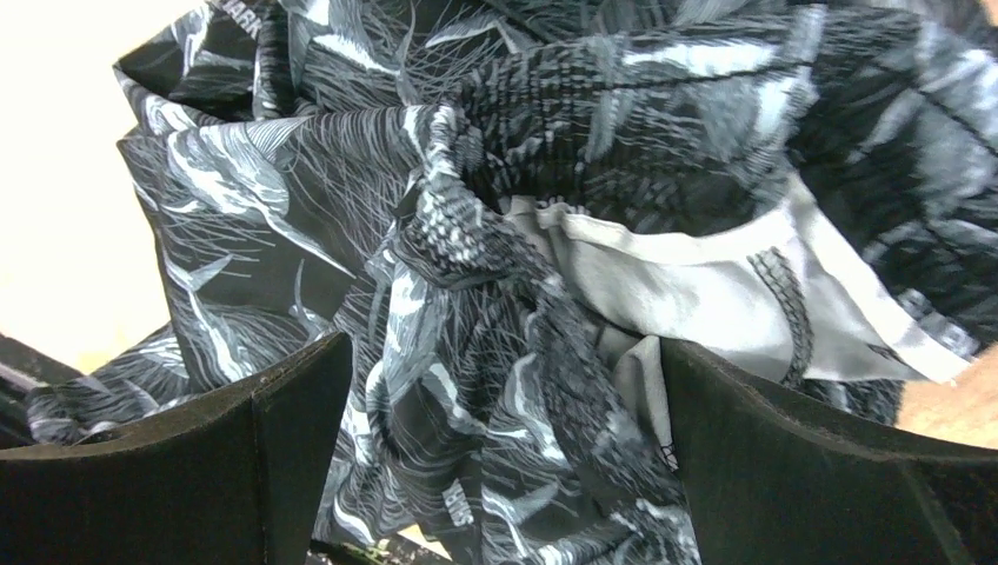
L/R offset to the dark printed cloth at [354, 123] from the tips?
Left 50 mm.
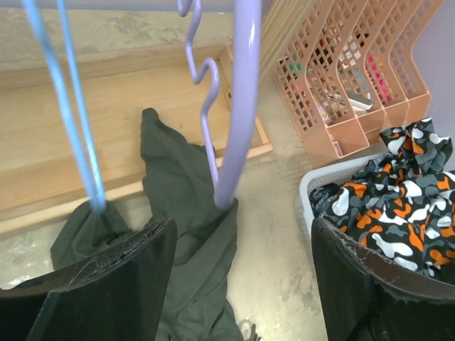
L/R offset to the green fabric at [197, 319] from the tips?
Left 83 mm.
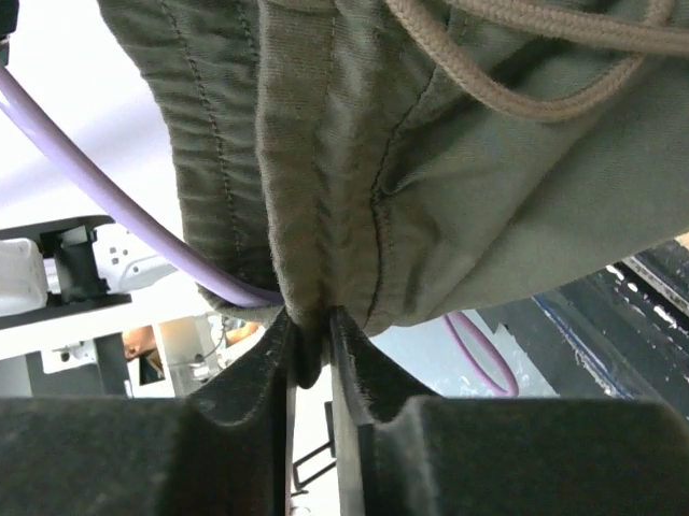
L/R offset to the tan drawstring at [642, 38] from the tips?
Right 74 mm.
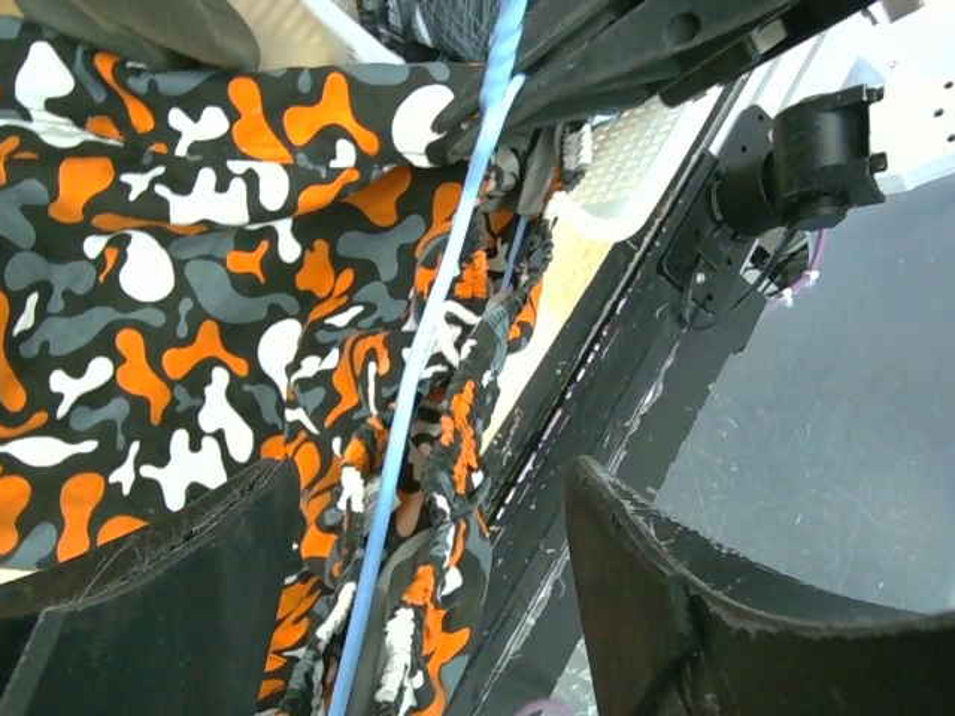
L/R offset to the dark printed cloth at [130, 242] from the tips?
Left 180 mm.
